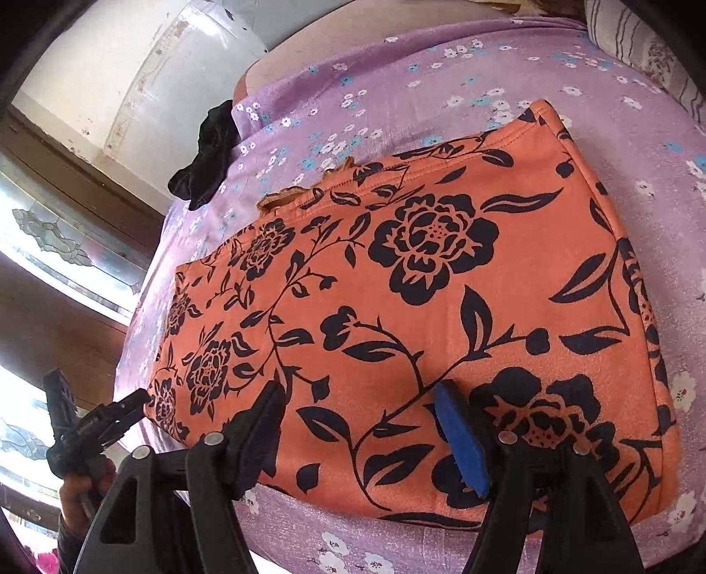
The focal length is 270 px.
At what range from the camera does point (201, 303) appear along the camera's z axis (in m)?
0.279

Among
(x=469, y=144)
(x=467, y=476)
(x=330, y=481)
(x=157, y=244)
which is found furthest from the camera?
(x=157, y=244)

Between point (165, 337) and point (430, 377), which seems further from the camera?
point (165, 337)

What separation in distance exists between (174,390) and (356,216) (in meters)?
0.254

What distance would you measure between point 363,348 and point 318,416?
42 mm

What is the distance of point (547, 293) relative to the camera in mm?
95

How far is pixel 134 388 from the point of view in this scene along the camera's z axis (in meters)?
0.386

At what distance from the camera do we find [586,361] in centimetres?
7.4

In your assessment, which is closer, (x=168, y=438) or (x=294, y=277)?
(x=294, y=277)

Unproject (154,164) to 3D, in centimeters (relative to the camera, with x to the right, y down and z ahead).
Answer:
(-101.0, -72.5, 91.3)

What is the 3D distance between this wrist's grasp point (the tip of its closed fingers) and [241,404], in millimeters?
88

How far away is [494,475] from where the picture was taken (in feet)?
0.197

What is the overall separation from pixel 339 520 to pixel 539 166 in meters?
0.235

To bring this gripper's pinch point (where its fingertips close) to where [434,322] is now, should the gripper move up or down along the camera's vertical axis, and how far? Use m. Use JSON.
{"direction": "up", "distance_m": 0.031}

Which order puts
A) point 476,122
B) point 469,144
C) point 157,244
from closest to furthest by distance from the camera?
point 469,144 → point 476,122 → point 157,244

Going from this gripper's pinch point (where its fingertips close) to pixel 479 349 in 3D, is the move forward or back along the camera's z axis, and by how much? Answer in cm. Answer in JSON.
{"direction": "back", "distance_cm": 2.3}

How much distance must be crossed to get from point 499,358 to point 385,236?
0.335 feet

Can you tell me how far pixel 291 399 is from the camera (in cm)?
14.1

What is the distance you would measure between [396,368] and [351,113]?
414 mm

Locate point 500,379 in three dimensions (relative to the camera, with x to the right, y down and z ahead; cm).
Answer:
(5.7, 2.7, 9.5)

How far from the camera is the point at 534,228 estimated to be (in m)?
0.110

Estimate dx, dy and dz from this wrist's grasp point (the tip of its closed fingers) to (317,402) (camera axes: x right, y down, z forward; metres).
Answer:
(-0.022, 0.011, 0.004)

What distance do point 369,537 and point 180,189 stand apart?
2.737 feet

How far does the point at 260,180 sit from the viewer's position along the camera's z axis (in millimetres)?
418

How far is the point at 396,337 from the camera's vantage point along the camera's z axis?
0.429ft

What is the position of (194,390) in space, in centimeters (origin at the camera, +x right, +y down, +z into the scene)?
(-15.0, 7.3, 20.9)

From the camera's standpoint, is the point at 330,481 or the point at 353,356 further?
the point at 353,356
